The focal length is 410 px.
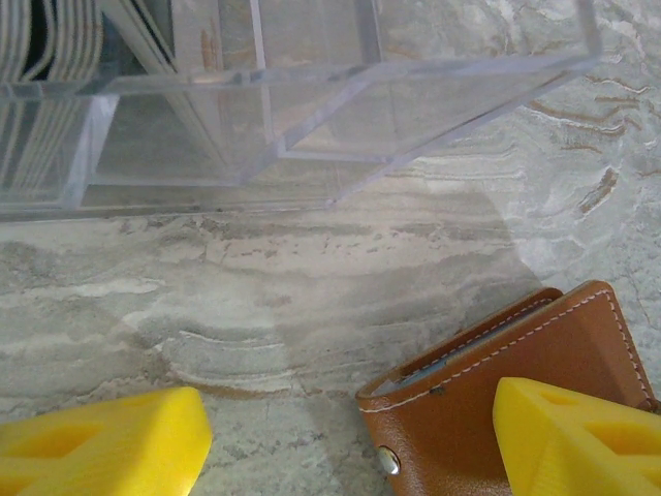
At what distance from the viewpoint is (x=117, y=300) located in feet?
0.30

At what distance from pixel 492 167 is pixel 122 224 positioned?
4.23 inches

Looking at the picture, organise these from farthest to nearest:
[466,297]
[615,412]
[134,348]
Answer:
[466,297], [134,348], [615,412]

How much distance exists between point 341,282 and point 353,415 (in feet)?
0.11

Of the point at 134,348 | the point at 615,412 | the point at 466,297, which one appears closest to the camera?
the point at 615,412

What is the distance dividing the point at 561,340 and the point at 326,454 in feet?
0.22

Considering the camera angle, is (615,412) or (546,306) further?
(546,306)

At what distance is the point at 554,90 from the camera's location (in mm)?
143

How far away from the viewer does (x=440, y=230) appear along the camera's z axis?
11.9 centimetres

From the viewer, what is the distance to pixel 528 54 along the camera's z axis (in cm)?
14.3

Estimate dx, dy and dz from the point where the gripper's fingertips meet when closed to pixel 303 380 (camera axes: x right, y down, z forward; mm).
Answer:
(-9, -2, 8)

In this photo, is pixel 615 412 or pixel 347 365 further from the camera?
pixel 347 365

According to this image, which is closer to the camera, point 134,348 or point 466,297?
point 134,348

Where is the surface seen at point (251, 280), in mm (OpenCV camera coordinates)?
(-21, 8, 101)

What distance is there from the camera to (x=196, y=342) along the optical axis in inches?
3.73

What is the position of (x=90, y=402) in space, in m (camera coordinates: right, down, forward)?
(-0.053, 0.033, 0.086)

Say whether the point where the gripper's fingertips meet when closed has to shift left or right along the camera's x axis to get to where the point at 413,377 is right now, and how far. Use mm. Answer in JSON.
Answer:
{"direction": "right", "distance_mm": 18}

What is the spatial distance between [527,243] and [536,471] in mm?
73

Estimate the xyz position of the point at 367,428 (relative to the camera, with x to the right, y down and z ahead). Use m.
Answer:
(0.008, 0.046, 0.103)

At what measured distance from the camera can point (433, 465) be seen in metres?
0.09

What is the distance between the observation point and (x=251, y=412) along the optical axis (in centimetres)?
9.6

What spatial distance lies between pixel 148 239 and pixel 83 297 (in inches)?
0.73

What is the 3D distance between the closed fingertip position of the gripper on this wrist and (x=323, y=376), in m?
0.01

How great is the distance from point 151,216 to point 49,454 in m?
0.05

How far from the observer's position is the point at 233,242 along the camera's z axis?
0.332 ft

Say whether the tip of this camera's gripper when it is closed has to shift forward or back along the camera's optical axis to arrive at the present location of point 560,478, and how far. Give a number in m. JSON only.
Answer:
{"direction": "back", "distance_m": 0.027}

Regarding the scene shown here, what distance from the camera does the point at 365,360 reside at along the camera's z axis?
106mm
